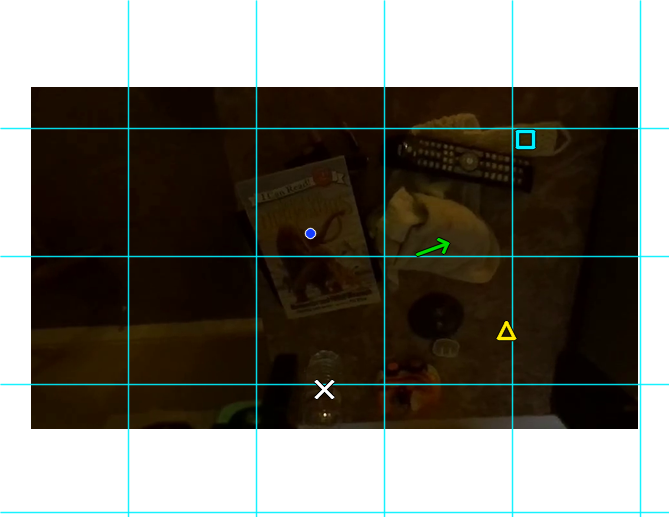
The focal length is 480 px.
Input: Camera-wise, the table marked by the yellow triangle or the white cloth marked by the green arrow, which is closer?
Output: the white cloth
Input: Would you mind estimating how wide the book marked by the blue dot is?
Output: 16.2 cm
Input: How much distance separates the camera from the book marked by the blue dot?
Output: 67.9 cm
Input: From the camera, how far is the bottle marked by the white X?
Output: 75.9 cm
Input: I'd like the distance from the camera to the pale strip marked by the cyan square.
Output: 64.9 cm
